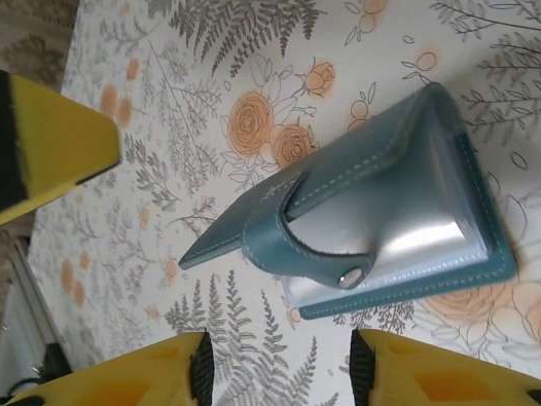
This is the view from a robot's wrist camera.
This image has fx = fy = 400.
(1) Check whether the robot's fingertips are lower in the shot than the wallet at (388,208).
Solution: yes
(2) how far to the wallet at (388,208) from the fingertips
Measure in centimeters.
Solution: roughly 8.5 cm
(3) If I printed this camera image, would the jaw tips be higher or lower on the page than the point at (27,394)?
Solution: higher
